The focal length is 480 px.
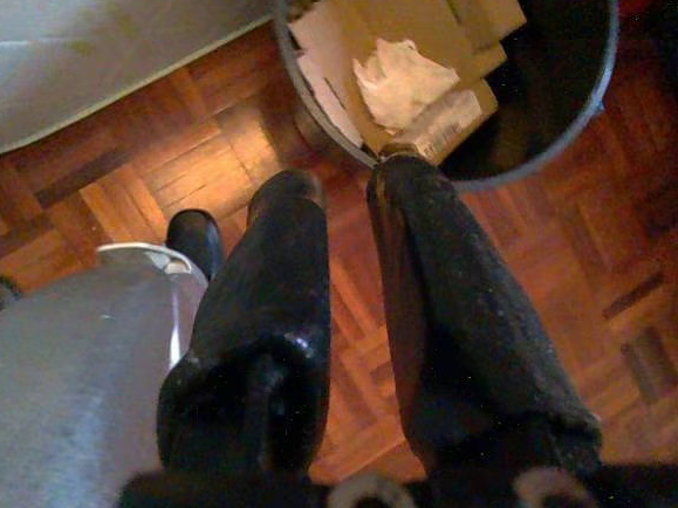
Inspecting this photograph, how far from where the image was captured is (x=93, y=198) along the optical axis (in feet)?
1.92

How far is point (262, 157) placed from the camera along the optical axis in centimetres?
61.4

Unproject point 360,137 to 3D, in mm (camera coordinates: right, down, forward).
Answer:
(20, -115, 459)

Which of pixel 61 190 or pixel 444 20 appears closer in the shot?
pixel 444 20

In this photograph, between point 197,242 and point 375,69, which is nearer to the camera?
point 375,69

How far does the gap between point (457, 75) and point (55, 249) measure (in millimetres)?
520

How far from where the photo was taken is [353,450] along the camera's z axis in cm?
69.1

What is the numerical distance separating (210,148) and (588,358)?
0.66 metres

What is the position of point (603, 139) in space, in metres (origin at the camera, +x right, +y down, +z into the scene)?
(0.400, -0.173, 0.704)

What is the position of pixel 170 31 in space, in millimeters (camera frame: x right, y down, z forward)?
(-191, -252, 521)

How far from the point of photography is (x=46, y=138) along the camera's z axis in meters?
0.56

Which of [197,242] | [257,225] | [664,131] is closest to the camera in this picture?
[257,225]

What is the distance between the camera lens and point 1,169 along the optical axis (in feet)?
1.84

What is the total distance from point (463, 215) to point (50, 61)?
1.647 feet

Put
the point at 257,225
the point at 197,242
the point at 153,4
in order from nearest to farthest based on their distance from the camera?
the point at 257,225, the point at 153,4, the point at 197,242

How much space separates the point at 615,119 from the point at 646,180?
10.8 centimetres

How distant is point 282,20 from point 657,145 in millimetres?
631

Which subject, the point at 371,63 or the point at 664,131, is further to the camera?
the point at 664,131

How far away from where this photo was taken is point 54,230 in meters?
0.58

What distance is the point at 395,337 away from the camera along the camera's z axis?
7.3cm

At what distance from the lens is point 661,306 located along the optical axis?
75.1 cm

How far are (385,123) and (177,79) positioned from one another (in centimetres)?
29.1

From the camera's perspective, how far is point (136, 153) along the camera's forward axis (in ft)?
1.93
